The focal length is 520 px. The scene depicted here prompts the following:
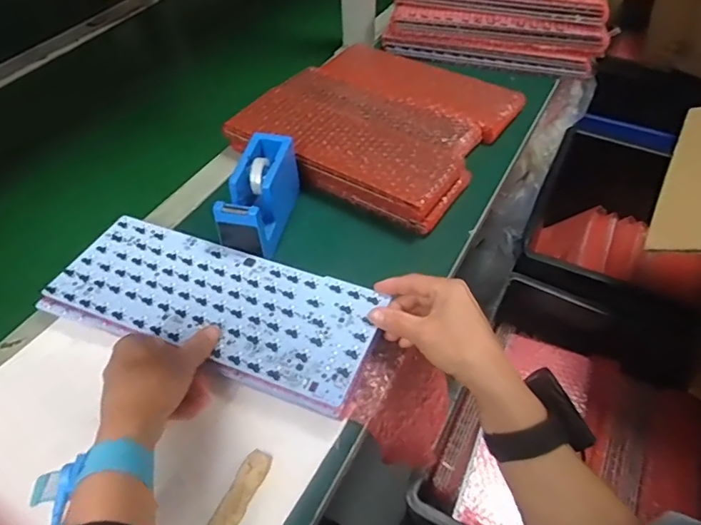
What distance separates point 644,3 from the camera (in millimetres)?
1601

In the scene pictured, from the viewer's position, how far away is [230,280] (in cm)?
50.3

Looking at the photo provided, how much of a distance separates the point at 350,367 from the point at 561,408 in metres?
0.182

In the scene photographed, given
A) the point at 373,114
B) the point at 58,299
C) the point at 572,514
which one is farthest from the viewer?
the point at 373,114

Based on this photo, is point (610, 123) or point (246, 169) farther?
point (610, 123)

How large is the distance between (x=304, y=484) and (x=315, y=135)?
401 millimetres

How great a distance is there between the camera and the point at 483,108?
744 mm

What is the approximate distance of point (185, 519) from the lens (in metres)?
0.397

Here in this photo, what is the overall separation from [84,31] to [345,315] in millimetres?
802

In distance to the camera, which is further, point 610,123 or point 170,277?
point 610,123

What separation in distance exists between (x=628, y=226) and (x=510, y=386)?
963mm

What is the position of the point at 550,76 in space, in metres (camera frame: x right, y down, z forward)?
(0.313, -0.291, 0.817)

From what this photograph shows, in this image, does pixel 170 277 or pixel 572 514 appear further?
pixel 170 277

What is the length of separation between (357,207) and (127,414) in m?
0.361

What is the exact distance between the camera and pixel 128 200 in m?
0.937

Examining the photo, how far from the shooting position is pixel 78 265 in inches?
20.51

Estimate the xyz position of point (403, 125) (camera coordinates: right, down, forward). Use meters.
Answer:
(0.070, -0.182, 0.690)

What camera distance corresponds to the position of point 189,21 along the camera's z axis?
136.7 cm

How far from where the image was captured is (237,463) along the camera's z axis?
1.395 feet

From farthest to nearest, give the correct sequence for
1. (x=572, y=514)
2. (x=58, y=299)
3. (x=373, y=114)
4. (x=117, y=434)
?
1. (x=373, y=114)
2. (x=58, y=299)
3. (x=572, y=514)
4. (x=117, y=434)

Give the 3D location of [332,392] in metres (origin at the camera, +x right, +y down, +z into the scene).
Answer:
(-0.015, 0.105, 0.420)

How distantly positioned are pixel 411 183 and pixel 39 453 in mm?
428

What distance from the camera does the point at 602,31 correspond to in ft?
2.553
